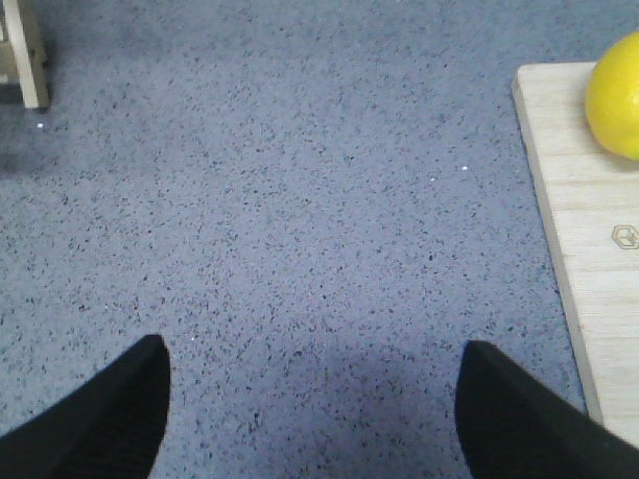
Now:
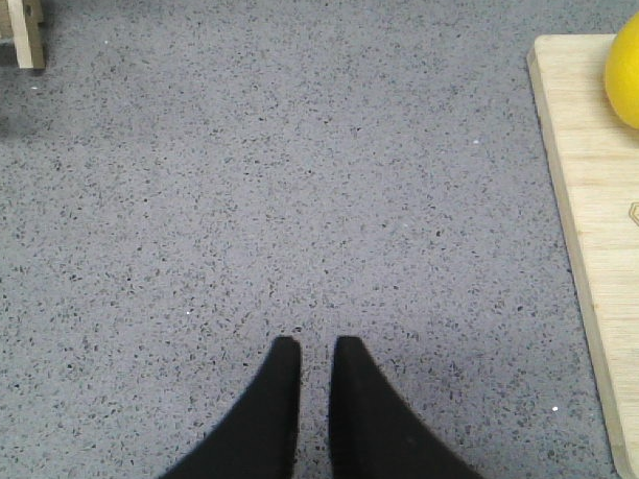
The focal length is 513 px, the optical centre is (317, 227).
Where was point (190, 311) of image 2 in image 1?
[195, 337]
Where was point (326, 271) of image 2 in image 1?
[324, 297]
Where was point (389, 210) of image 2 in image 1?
[383, 236]
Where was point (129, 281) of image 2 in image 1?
[136, 309]
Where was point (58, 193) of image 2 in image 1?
[66, 226]
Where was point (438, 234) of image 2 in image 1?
[430, 258]
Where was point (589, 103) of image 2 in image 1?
[571, 130]
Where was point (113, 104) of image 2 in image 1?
[116, 140]
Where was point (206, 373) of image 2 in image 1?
[211, 396]
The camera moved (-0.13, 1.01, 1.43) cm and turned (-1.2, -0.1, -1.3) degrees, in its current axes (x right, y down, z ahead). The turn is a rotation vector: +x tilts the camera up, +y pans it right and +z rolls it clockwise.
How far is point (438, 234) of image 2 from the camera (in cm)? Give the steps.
In image 1: (430, 258)
Lens distortion: small
Corrected for the turn = (430, 258) rotated by (1.2, 0.1, 1.3) degrees = (430, 250)
Disparity in y = 250 - 234 = 16 px
Pixels from centre = 250 - 227 = 23 px
Depth = (focal length * move down - pixels from centre * move ahead) / disparity = (513 * 1.01 - 23 * 1.43) / 16 = (518.13 - 32.89) / 16 = 485.24 / 16 = 30.3 cm
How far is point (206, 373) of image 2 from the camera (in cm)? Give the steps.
In image 1: (211, 396)
Lens distortion: small
Corrected for the turn = (211, 396) rotated by (1.2, 0.1, 1.3) degrees = (209, 382)
Disparity in y = 382 - 373 = 9 px, too small to triangulate
Depth by eye: about 28.2 cm
